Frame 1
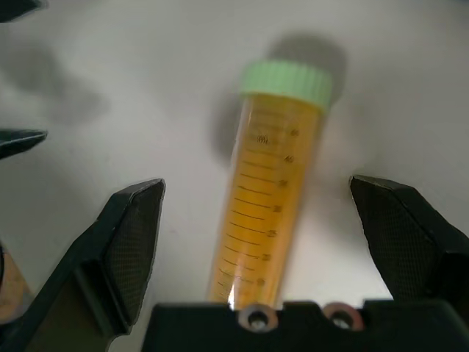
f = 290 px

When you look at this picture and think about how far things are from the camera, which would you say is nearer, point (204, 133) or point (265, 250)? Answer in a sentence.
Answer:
That's point (265, 250).
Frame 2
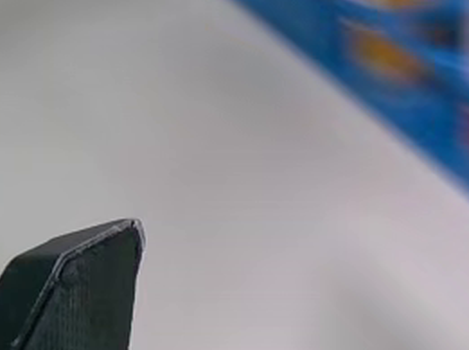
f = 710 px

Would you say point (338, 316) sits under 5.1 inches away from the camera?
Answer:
no
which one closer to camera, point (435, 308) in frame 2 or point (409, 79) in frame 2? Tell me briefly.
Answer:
Point (435, 308) in frame 2, it seems.
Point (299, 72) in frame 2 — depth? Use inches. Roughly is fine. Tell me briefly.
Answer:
Estimated at 12 inches.
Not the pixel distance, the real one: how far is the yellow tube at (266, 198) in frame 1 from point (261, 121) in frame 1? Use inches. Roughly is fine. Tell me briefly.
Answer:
About 1 inch.
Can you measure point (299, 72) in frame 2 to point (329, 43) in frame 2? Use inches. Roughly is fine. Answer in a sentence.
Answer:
I'd say 1 inch.
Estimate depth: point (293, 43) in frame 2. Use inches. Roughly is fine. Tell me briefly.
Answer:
13 inches from the camera.
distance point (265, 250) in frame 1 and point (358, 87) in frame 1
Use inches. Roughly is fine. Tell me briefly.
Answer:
Best guess: 3 inches.
